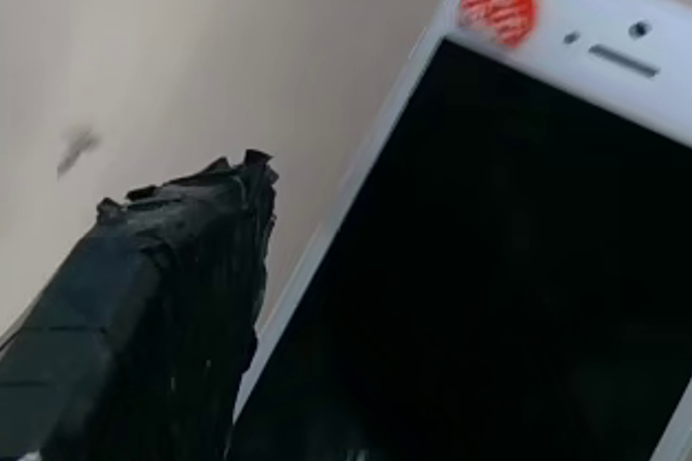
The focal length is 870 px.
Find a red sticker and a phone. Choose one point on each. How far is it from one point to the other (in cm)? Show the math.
Red sticker: at (501, 5), depth ≈ 13.0 cm
Phone: at (677, 121), depth ≈ 11.5 cm
Offset across the image ≈ 2.9 cm
Depth offset = 13.0 − 11.5 = 1.5 cm
Distance = √(offset across the image² + depth offset²) = √(2.9² + 1.5²) = 3.3 cm
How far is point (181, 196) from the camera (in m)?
0.086
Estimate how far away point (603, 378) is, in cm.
10.8
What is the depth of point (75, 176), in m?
0.155
